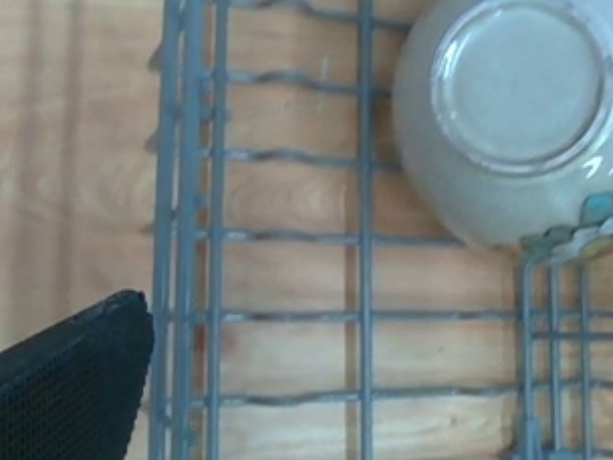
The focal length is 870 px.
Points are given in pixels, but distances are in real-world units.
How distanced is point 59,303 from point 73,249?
0.019 meters

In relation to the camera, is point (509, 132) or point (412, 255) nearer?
point (509, 132)

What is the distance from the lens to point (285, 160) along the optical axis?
331 mm

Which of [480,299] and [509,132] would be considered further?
[480,299]

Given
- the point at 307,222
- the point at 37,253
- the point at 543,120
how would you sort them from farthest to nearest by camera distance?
1. the point at 307,222
2. the point at 37,253
3. the point at 543,120

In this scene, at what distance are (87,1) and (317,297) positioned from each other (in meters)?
0.135

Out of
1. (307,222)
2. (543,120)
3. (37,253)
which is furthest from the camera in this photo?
(307,222)

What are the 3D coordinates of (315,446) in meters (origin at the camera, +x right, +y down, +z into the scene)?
(0.004, 0.080, 0.326)

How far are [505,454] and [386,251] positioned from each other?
9.6cm

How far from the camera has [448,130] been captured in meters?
0.271

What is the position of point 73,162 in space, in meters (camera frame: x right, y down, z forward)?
(-0.079, -0.023, 0.309)

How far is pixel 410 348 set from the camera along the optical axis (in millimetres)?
340

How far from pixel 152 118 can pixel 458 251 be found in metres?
0.130

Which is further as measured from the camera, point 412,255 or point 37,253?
point 412,255

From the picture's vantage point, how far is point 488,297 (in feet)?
1.155

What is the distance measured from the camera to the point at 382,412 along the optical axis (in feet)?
1.097

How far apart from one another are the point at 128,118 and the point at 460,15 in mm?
123

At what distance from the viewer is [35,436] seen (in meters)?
0.109

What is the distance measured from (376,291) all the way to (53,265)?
0.117m

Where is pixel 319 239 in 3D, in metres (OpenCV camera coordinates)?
(0.006, 0.003, 0.329)

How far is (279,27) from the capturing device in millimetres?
335

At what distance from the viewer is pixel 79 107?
312mm

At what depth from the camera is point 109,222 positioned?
0.311m
